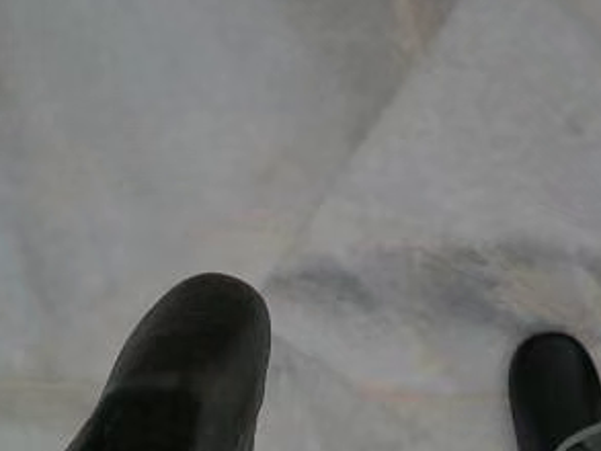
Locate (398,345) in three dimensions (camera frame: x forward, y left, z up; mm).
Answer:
(657, -78, -96)

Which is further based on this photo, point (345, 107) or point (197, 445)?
point (345, 107)

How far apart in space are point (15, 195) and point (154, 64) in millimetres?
161

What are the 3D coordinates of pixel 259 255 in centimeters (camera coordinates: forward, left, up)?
(68.6, 3.3, -2.5)

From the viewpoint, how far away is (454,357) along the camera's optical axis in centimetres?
64.7

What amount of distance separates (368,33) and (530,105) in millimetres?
142

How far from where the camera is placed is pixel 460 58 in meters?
0.668

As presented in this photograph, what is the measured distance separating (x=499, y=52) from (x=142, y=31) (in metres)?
0.292

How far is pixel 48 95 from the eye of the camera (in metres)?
0.735

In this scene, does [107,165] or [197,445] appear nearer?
[197,445]

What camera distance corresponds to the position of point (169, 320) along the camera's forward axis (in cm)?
9.4

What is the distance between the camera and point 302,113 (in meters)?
0.689

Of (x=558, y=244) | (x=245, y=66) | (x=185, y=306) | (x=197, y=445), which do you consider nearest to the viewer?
(x=197, y=445)

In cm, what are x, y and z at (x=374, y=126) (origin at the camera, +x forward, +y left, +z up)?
(67.6, -5.9, 7.8)

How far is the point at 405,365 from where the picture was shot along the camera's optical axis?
0.654 m

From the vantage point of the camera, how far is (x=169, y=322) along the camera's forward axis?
9.3cm

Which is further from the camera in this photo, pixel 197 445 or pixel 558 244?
pixel 558 244

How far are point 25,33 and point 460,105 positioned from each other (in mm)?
368

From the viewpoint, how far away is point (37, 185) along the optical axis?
2.399ft

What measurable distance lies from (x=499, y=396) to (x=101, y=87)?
1.354 feet

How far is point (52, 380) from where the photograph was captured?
0.715 metres

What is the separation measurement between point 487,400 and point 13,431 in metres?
0.397

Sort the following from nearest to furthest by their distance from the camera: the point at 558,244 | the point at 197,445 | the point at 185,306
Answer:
the point at 197,445 < the point at 185,306 < the point at 558,244
